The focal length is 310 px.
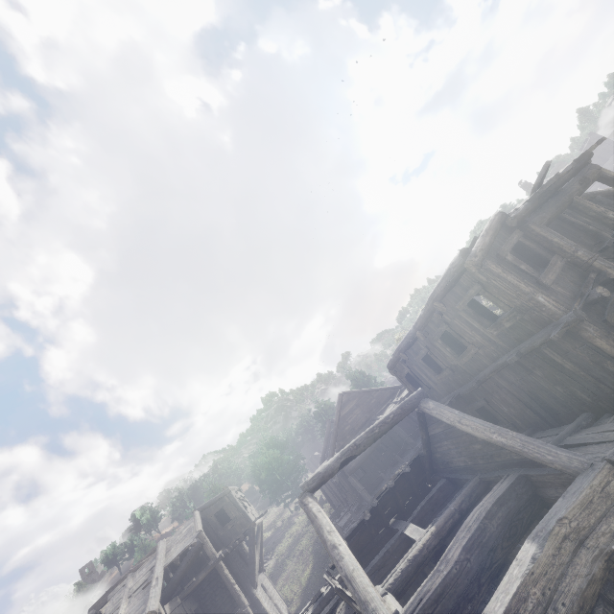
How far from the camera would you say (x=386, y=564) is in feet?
32.1

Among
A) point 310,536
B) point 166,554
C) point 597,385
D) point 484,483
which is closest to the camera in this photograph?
point 597,385

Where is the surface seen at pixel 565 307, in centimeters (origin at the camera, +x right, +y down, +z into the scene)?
(646, 1, 768)

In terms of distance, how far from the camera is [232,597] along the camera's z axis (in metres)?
18.3

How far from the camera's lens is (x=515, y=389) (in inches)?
392

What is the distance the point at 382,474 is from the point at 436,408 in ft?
40.4

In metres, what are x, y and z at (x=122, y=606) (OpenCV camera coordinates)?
(-9.68, 15.72, 16.09)

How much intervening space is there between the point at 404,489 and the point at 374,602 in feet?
24.0

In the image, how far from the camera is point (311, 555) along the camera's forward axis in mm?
26156

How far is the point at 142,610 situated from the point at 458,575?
660 inches

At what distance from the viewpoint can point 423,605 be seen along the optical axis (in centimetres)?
619

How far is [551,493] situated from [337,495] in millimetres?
23417

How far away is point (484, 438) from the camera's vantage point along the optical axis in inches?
305

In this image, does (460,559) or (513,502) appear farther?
(513,502)

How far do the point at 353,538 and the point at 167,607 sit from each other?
37.4 feet

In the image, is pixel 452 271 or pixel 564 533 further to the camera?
pixel 452 271

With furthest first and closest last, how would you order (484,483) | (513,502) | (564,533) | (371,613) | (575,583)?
(484,483) > (513,502) > (371,613) > (564,533) > (575,583)

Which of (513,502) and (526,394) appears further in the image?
(526,394)

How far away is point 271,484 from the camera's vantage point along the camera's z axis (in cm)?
3709

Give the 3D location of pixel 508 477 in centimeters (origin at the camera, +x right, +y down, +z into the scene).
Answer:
(496, 418, 754)

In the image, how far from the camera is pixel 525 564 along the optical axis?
482cm

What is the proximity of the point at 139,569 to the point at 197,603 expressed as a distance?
4123mm

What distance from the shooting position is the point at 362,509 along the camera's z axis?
63.7 feet
